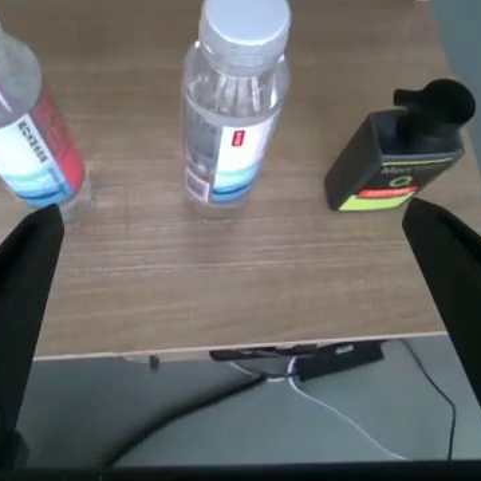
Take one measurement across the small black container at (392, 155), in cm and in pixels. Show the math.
Physical size: about 14.0 cm
Edge pixels: (333, 209), (466, 89)
Size in pixels = sqrt((466 - 333)^2 + (209 - 89)^2) = 179 px
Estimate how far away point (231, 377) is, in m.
1.031
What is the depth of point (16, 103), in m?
0.222
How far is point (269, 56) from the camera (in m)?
0.201
